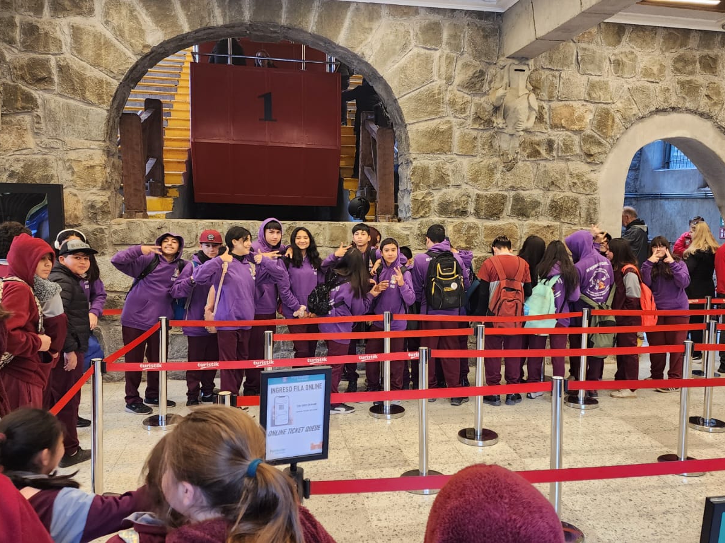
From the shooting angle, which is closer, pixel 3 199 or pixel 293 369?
pixel 293 369

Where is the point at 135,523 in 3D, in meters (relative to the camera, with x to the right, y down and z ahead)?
(-0.55, 0.61, 1.49)

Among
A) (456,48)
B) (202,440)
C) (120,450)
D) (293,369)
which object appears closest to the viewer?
(202,440)

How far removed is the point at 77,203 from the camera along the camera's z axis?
606 centimetres

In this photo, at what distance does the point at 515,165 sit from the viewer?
6941mm

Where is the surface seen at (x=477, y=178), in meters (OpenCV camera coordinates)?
(1.32, -1.06, 6.83)

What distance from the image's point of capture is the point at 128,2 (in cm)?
596

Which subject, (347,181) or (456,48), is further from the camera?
(347,181)

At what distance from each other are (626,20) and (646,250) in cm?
278

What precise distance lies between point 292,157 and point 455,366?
13.3 ft

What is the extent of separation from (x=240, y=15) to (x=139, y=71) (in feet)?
4.02

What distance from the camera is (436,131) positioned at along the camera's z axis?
21.9ft

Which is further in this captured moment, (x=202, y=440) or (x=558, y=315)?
(x=558, y=315)

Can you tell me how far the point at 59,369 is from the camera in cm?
430

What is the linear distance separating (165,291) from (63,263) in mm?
1142

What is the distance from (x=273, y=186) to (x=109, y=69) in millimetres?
2735

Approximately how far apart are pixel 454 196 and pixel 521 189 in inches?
33.5

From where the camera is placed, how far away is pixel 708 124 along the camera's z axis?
7.45 m

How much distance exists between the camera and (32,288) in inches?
137

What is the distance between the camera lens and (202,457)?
135 cm

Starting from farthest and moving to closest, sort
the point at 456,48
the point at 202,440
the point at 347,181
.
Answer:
the point at 347,181 → the point at 456,48 → the point at 202,440

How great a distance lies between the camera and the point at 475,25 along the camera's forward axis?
6.63m

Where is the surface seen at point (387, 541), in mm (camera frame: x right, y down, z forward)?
(130, 1386, 3089)
